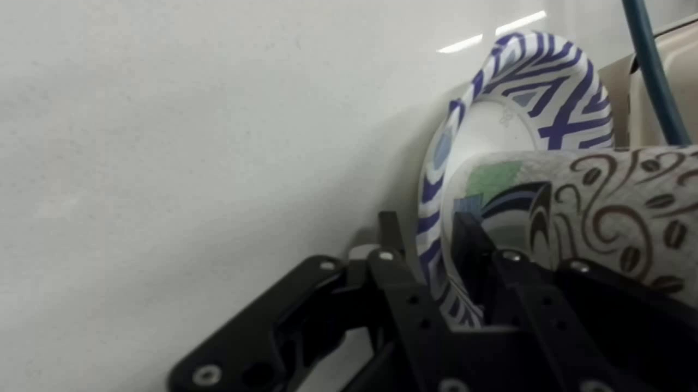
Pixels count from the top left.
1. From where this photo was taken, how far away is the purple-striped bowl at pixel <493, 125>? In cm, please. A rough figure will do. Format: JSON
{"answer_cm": 21}
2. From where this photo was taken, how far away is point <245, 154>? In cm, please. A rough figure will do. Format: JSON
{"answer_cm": 15}
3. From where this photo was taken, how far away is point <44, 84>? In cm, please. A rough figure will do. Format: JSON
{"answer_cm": 11}
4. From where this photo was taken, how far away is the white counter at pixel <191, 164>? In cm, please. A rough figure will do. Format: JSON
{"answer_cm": 14}
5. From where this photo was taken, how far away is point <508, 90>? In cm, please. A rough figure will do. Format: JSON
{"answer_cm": 20}
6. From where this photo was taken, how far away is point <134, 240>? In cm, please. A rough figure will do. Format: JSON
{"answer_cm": 13}
